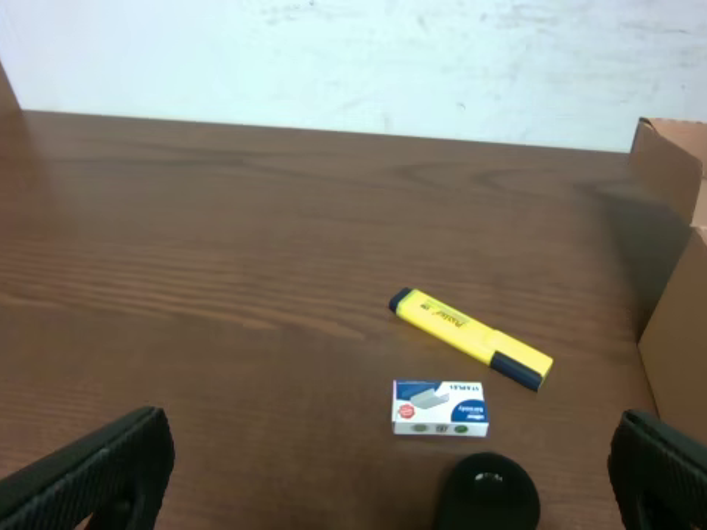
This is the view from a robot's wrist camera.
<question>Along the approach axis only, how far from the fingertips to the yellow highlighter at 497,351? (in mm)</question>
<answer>180</answer>
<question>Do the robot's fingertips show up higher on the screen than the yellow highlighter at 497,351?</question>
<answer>no</answer>
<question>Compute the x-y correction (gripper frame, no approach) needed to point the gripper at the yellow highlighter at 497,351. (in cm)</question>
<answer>7.0 right, 11.1 down</answer>
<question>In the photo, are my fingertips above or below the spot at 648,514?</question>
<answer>above</answer>
